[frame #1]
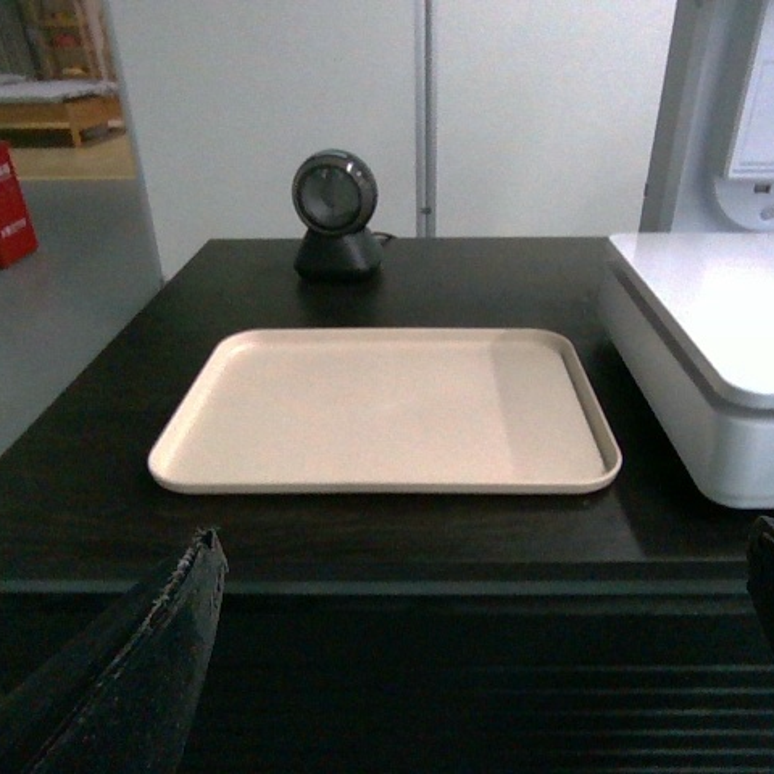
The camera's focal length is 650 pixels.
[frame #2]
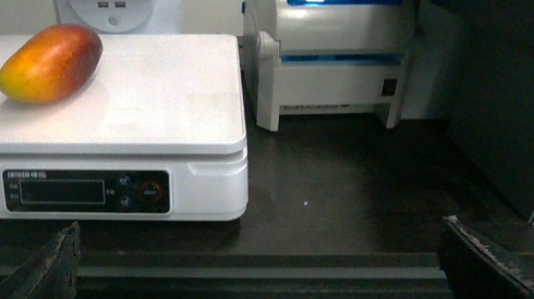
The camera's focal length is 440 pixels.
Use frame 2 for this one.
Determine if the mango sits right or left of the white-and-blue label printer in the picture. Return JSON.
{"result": "left"}
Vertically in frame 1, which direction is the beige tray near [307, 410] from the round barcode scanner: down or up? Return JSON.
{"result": "down"}
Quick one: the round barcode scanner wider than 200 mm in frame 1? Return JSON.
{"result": false}
